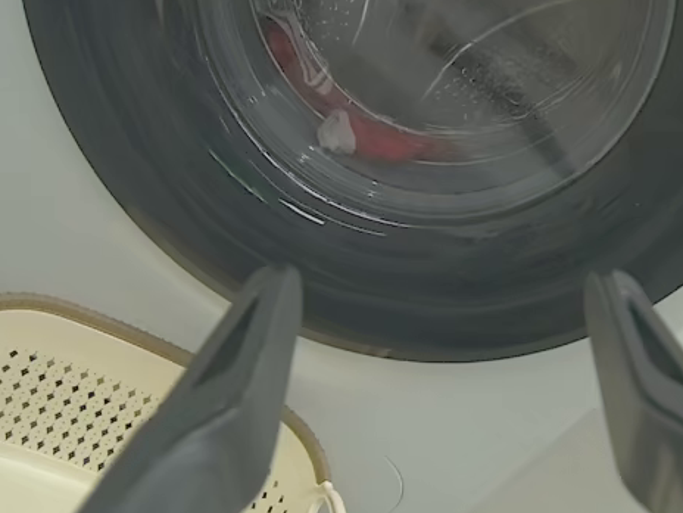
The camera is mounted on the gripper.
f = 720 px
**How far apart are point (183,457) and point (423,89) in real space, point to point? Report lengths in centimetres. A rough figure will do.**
48 cm

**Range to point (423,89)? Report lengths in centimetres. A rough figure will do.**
53 cm

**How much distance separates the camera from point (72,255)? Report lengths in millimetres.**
578 mm

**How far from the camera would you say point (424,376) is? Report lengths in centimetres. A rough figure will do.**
57 cm

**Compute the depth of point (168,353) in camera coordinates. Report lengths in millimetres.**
569 mm

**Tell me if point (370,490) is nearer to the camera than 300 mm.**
no

